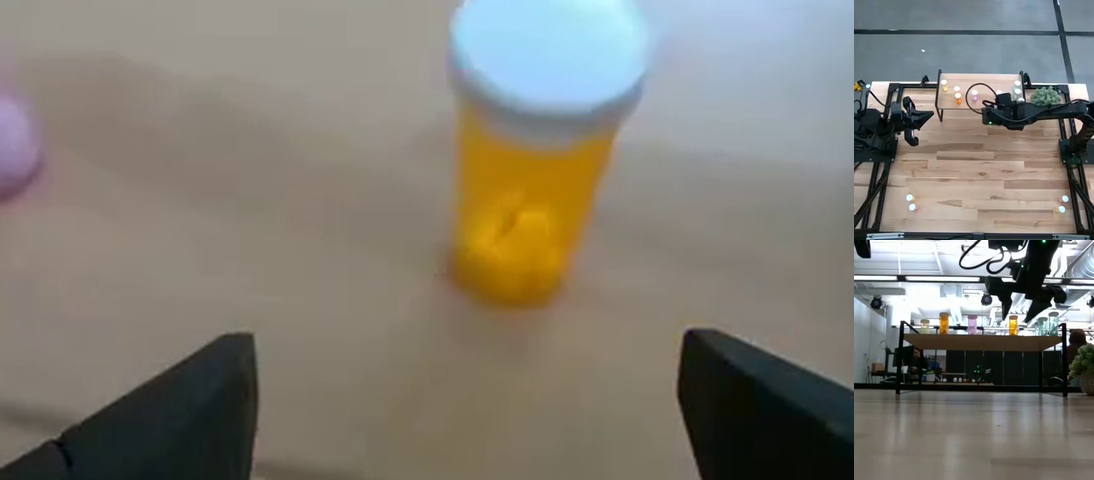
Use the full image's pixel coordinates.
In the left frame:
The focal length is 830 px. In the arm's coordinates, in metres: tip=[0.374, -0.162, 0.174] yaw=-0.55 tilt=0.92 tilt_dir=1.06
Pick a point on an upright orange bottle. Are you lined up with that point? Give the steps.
Upright orange bottle: pixel (539, 129)
Going straight down, the gripper lands at: (479, 449)
Gap right in the image ≈ 0.008 m
Gap up in the image ≈ 0.022 m
Image right, in the arm's axes = (cos(yaw), sin(yaw)) = (cos(-0.55), sin(-0.55)) = (0.853, -0.523)
Image up, in the arm's axes = (-sin(yaw), cos(yaw)) = (0.523, 0.853)
Move = gap right · image right + gap up · image up = 0.008 · (0.853, -0.523) + 0.022 · (0.523, 0.853) = (0.018, 0.015) m
Goal = tip + move = (0.374, -0.162) + (0.018, 0.015) = (0.392, -0.147) m
Distance to move = √(0.018² + 0.015²) = 0.023 m
Lined up (within 0.02 m)? 0.023 ≥ 0.02, so no
